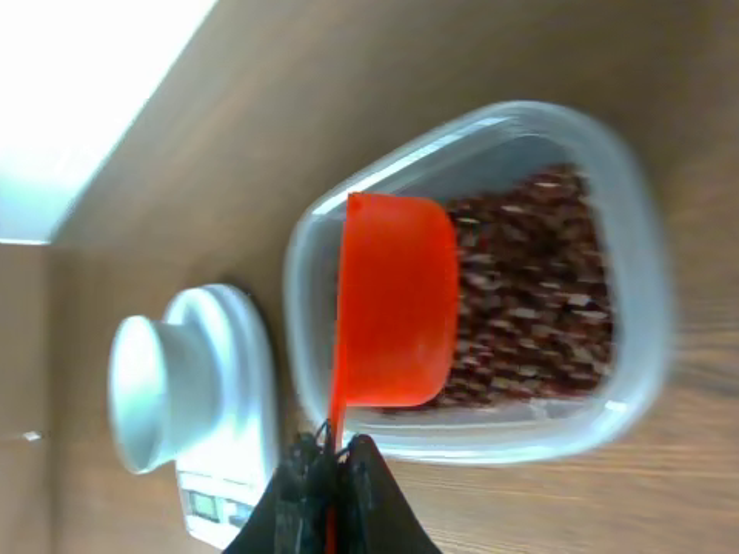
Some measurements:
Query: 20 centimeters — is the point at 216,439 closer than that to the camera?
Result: no
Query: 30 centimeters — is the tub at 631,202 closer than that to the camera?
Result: yes
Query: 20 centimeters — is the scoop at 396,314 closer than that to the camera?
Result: yes
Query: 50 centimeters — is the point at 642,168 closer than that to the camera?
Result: yes
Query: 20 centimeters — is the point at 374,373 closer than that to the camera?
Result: yes
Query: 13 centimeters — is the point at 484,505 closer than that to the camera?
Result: no
